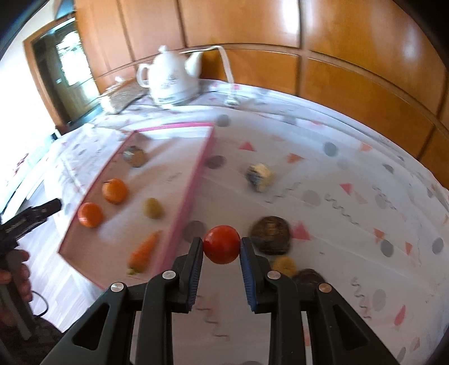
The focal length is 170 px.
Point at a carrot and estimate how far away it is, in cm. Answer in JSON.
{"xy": [139, 257], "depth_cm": 17.2}
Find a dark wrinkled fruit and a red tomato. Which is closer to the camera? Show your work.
Dark wrinkled fruit: at (270, 233), depth ≈ 17.6 cm
Red tomato: at (222, 241), depth ≈ 11.0 cm
Comparison: 11.0 < 17.6
Closer: red tomato
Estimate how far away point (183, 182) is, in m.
0.256
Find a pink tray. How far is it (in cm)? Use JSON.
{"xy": [176, 150], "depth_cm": 30.9}
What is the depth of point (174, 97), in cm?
43.1
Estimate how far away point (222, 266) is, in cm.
18.2
